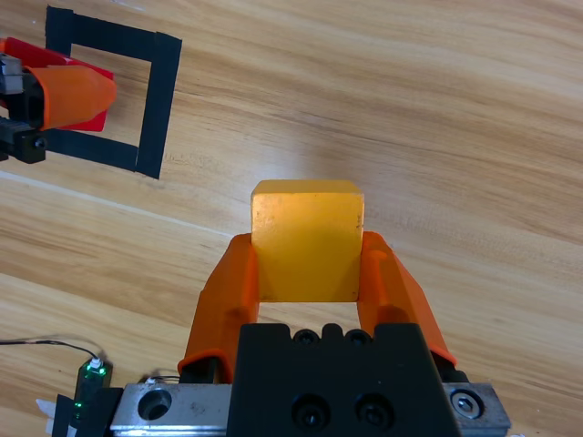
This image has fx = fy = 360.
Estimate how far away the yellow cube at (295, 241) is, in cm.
12.6
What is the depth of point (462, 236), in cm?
26.2
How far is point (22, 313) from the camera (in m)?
0.319
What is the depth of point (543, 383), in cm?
28.3
